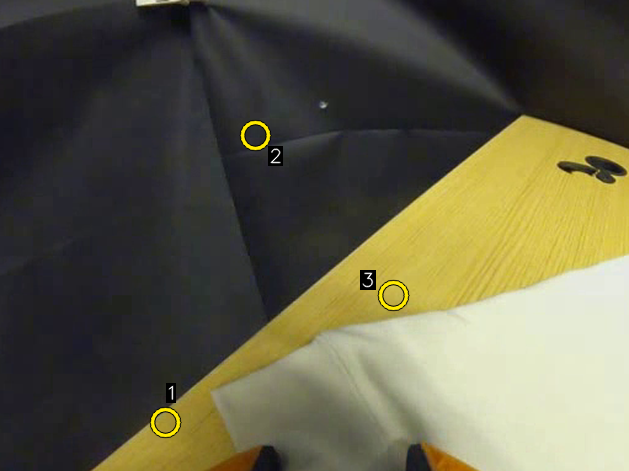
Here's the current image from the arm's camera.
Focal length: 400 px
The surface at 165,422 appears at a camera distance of 6 inches.
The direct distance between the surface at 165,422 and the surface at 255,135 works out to 19 inches.
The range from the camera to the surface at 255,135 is 22 inches.
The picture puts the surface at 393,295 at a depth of 9 inches.
